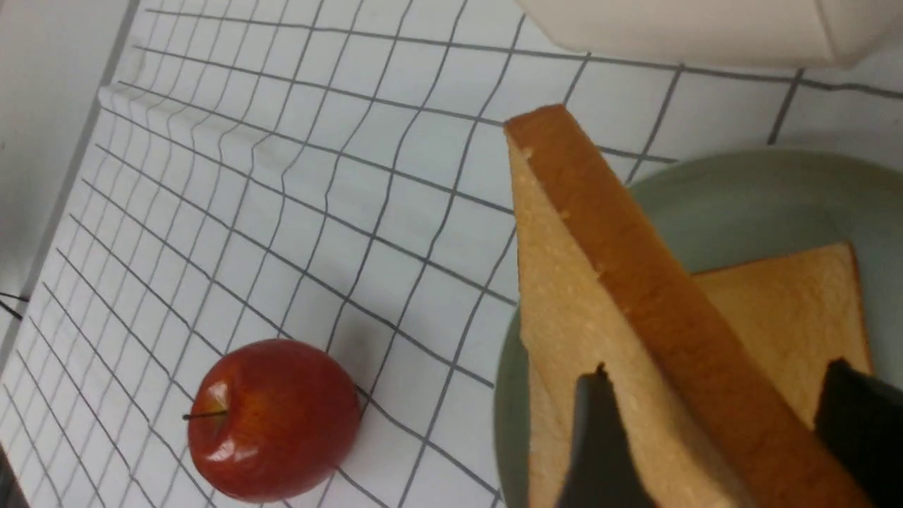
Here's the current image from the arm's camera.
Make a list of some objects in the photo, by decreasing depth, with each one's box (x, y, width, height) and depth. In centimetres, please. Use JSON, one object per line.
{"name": "red apple", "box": [185, 339, 175, 164], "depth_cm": 30.4}
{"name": "green plate", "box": [494, 150, 409, 358], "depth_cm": 24.3}

